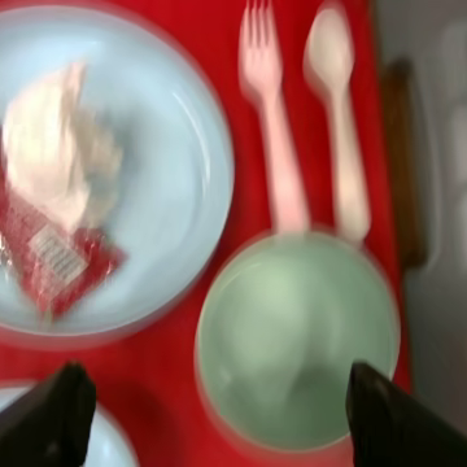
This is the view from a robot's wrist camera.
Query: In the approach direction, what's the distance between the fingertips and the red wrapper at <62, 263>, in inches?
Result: 5.3
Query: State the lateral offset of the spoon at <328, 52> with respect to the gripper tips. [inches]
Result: right 2.9
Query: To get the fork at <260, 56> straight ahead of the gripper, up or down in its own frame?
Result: up
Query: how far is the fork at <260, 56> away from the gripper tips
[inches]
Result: 9.5
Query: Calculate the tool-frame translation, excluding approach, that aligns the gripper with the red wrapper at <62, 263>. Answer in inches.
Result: left 3.5 / down 1.9
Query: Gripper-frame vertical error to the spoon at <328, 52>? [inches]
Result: up 2.3
